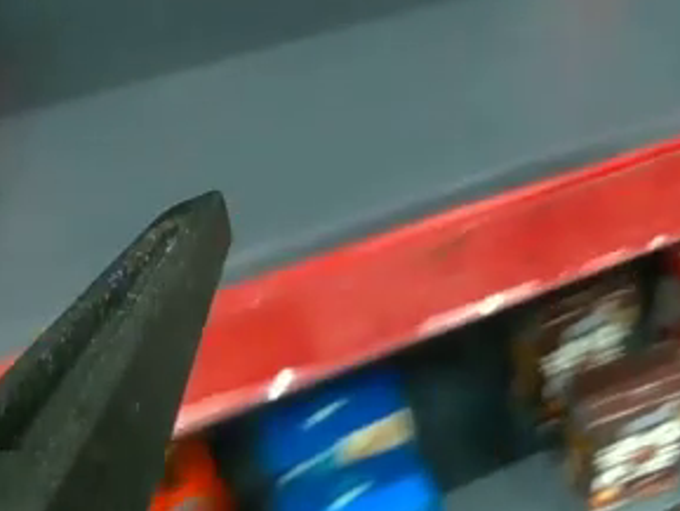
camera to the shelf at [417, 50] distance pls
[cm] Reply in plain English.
The camera is separated from the shelf at [417, 50] by 35 cm.

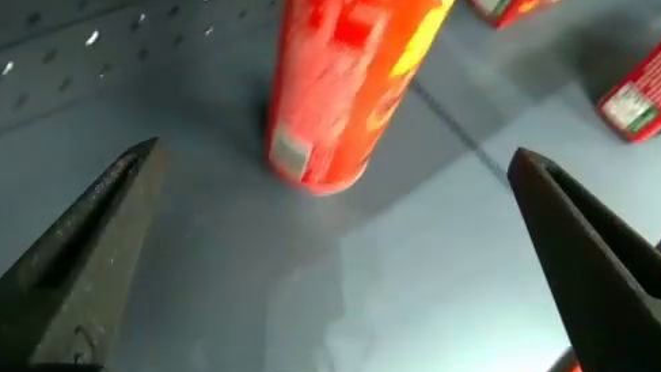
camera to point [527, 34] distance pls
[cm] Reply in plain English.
The camera is separated from point [527, 34] by 39 cm.

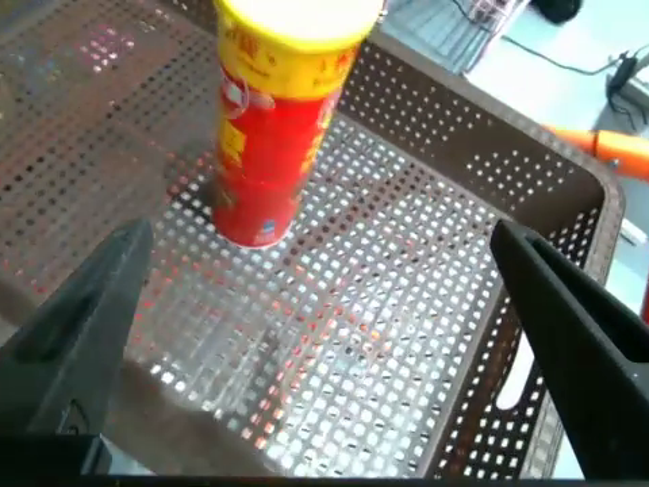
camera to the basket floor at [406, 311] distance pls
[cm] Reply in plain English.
The camera is separated from the basket floor at [406, 311] by 36 cm.

